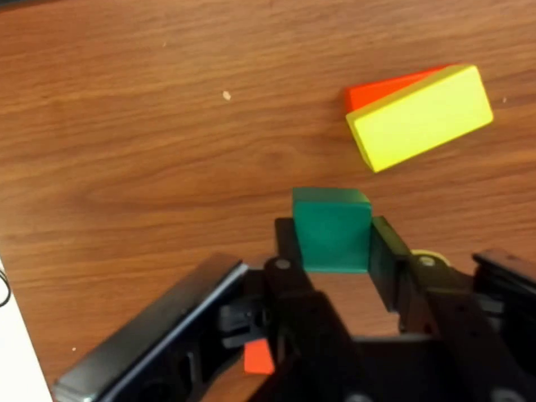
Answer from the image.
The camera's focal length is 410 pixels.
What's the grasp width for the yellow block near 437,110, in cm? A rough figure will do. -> roughly 3cm
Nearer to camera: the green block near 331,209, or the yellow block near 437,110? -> Looks like the green block.
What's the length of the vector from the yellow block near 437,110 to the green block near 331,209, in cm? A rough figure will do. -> Roughly 8cm.
